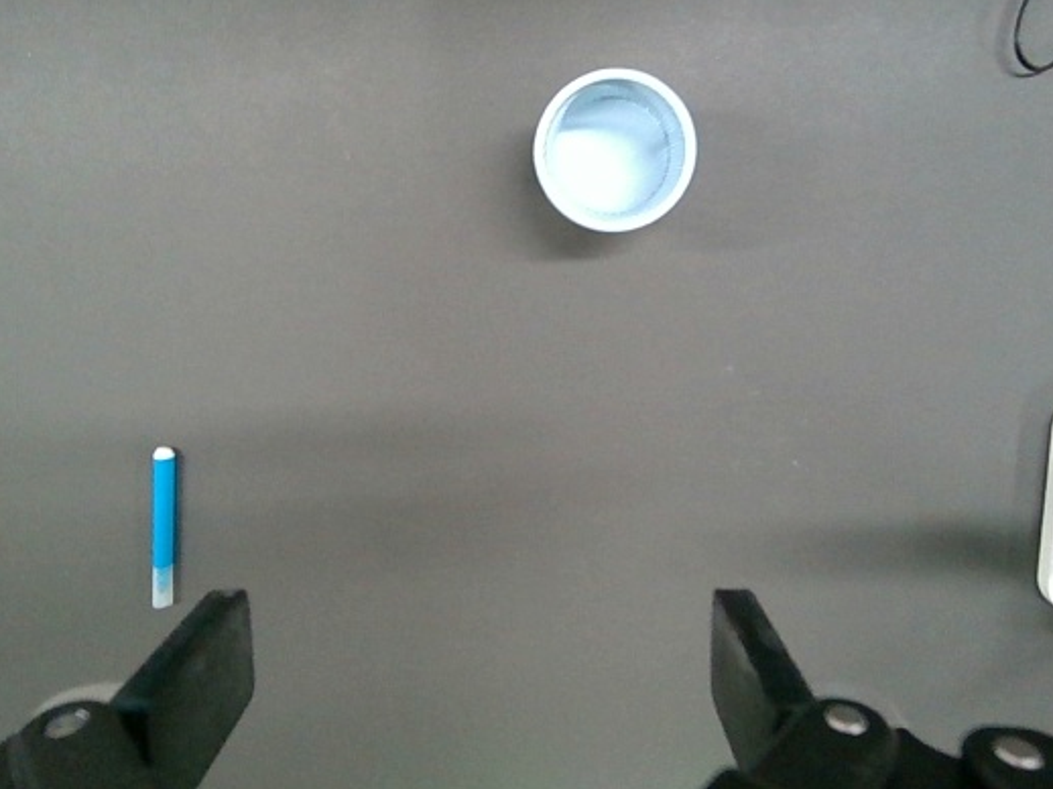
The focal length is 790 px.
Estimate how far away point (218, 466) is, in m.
0.613
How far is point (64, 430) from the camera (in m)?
0.617
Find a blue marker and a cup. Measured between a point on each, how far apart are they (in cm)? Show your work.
Blue marker: at (161, 460), depth: about 60.6 cm
Cup: at (614, 135), depth: about 53.8 cm
Gap across the image: about 41.4 cm
Depth gap = 60.6 - 53.8 = 6.8 cm
Total distance = sqrt(gap across the image^2 + depth gap^2) = sqrt(41.4^2 + 6.8^2) = 42.0 cm
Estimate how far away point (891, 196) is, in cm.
53.6
